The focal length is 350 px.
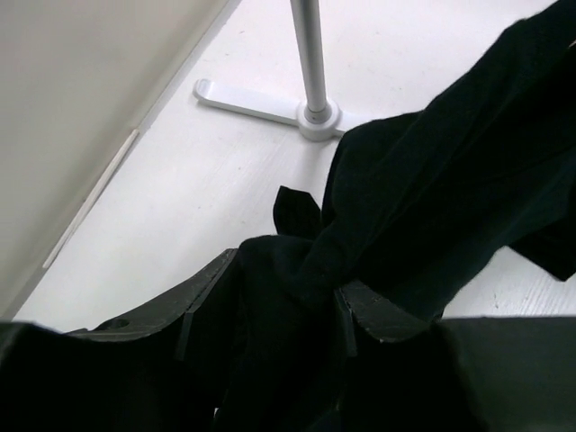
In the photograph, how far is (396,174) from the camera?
4.87 inches

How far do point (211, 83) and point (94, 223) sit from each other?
0.853 ft

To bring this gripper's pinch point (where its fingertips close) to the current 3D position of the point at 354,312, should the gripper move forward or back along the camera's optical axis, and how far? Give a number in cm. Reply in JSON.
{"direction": "back", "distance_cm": 6.8}

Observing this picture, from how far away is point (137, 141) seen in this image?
52.4 centimetres

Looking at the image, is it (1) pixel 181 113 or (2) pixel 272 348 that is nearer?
(2) pixel 272 348

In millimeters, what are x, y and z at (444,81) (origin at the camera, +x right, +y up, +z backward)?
(211, 192, -481)

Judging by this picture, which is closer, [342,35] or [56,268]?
[56,268]

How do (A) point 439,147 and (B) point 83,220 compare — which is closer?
(A) point 439,147

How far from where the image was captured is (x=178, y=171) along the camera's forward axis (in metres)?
0.498

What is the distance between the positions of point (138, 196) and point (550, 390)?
0.527m

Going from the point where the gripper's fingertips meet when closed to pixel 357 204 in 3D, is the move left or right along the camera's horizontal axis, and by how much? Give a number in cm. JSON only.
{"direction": "right", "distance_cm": 2.9}

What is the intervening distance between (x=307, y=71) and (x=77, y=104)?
11.97 inches

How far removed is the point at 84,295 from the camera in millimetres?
467

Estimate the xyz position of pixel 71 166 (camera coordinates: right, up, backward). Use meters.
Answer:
(-0.307, 0.077, -0.489)

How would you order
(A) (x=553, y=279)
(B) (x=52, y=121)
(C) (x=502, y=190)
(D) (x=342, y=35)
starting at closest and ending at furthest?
(C) (x=502, y=190), (A) (x=553, y=279), (B) (x=52, y=121), (D) (x=342, y=35)

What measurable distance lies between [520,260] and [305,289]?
39.1 cm

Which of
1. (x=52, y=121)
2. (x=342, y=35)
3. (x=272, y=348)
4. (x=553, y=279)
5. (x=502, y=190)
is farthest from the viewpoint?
(x=342, y=35)

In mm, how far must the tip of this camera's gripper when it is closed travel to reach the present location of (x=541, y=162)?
126

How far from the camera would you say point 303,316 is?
0.373 feet

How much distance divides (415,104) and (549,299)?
28.6 centimetres

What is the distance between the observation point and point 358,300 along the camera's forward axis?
0.091 metres

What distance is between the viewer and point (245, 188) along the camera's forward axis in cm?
47.6

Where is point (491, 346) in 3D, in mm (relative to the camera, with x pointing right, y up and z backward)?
(18, -11, -31)

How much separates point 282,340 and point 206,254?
0.361 m

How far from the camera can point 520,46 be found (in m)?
0.132

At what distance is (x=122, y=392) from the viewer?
0.174 feet

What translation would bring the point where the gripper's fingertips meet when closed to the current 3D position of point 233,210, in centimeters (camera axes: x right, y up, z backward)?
(-7.0, 3.1, -32.1)
